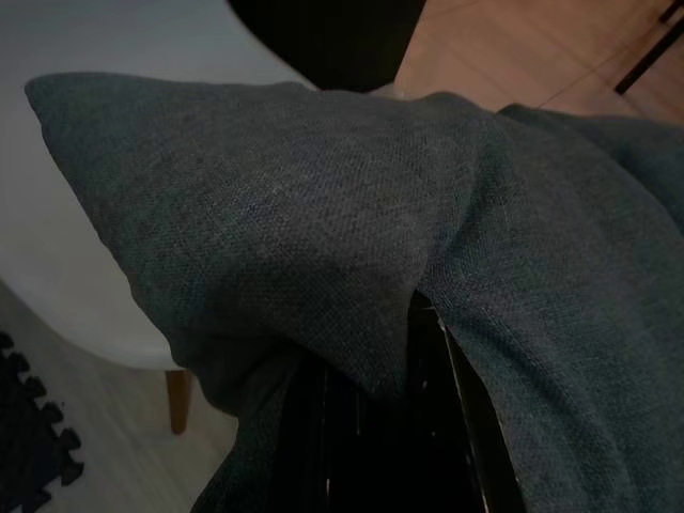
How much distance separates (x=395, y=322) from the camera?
7.6cm

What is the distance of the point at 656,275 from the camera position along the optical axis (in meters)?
0.131

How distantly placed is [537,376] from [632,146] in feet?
0.437

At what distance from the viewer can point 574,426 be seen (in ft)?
0.308

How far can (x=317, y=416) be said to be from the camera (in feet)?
0.227

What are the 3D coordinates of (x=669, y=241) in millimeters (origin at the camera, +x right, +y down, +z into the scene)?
(103, -5, 138)

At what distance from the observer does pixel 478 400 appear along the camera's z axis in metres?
0.071

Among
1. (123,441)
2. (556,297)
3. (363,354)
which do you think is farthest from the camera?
(123,441)

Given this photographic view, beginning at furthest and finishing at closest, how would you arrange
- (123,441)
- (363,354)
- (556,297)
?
(123,441) → (556,297) → (363,354)

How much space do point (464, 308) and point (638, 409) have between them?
50 millimetres

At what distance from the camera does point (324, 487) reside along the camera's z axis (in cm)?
6.2

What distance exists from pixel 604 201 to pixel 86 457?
0.737 metres

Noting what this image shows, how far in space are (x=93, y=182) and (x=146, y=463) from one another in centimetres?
65.3

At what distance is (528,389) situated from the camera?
9.6 centimetres

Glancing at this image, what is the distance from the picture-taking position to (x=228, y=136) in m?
0.102

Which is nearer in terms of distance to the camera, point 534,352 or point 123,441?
point 534,352

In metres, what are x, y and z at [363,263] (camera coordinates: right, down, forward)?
(0.003, 0.001, 0.075)

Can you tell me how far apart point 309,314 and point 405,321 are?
0.059 feet

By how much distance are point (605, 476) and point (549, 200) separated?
7.1 cm

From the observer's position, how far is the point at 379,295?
0.075 metres

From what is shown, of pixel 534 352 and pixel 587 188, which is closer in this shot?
pixel 534 352

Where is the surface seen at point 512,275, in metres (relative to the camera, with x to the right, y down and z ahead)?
(0.040, 0.005, 0.105)

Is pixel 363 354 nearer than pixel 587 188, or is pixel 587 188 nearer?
pixel 363 354
